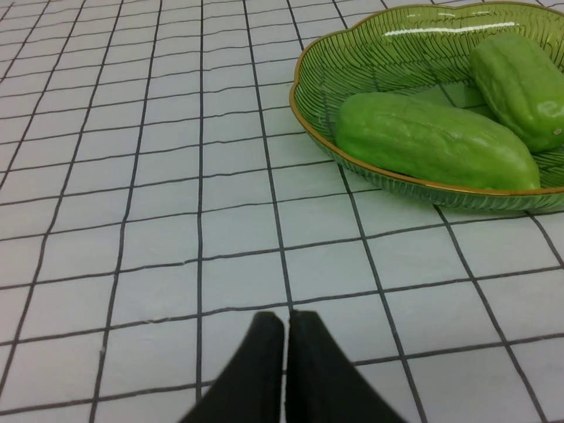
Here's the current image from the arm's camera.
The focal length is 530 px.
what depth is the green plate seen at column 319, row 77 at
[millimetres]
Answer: 411 mm
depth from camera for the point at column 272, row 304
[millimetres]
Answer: 280 mm
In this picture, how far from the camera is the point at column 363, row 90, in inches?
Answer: 16.8 in
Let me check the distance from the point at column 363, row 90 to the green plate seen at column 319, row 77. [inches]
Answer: 1.6 in
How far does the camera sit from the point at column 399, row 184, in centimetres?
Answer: 29.7 cm
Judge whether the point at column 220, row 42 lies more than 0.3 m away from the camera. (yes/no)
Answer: yes
